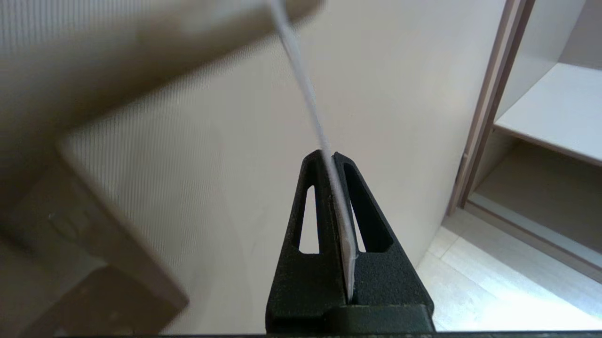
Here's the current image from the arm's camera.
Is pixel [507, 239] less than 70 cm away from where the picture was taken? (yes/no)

No

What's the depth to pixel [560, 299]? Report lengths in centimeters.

About 92.9 cm.

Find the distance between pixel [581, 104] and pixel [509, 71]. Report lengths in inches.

The distance is about 13.7 in.

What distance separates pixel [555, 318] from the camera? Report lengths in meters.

That's 0.898 m.

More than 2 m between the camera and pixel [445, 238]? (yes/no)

No

